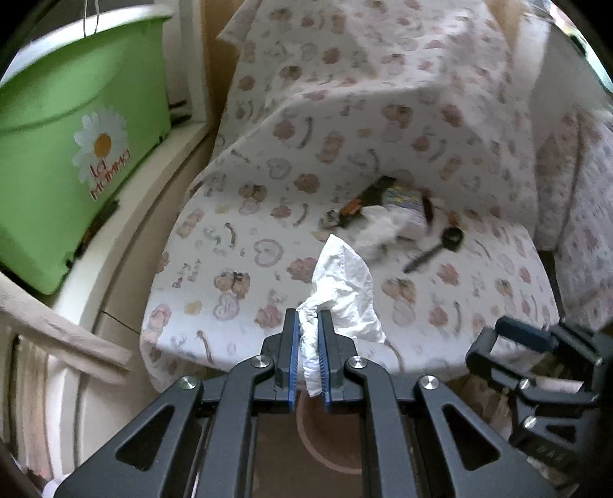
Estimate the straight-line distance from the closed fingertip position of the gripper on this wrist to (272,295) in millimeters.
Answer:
93

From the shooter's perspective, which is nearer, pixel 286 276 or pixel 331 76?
pixel 286 276

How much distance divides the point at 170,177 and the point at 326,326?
1.170 feet

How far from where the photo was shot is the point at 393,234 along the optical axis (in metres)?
0.23

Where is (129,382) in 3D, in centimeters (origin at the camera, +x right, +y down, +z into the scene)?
(-23.9, 17.3, 21.8)

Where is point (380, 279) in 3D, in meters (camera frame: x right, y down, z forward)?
(0.078, 0.025, 0.232)

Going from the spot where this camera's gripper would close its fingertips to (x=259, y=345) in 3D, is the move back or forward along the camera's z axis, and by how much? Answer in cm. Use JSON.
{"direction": "forward", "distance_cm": 5.9}

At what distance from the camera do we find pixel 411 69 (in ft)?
0.68

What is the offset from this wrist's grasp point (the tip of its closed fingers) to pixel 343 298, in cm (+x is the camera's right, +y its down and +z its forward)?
(2.2, -1.1, -0.1)

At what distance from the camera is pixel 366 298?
13.6cm

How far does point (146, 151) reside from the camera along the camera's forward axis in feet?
1.02

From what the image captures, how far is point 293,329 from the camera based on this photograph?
103 millimetres

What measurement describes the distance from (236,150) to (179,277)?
160mm

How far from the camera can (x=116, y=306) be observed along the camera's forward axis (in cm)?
23.1

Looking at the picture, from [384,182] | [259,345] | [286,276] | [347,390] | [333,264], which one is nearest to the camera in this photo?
[347,390]

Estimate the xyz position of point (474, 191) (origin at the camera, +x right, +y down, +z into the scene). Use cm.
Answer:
(26.0, -9.8, 28.2)

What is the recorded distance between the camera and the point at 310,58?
273mm

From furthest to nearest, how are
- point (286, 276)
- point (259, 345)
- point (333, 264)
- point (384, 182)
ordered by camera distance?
point (384, 182) → point (286, 276) → point (259, 345) → point (333, 264)

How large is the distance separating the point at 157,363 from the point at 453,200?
18.23 inches

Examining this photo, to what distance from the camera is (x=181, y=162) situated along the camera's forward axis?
0.34m

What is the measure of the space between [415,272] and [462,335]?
3.48 inches

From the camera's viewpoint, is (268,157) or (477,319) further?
(268,157)

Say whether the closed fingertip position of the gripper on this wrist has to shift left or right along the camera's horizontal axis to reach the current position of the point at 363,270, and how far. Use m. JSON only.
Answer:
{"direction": "right", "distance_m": 0.036}

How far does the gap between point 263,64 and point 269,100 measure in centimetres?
9.6

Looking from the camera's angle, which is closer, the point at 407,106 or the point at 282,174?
the point at 407,106

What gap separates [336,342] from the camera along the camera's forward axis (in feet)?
0.31

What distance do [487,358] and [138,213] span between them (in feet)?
1.32
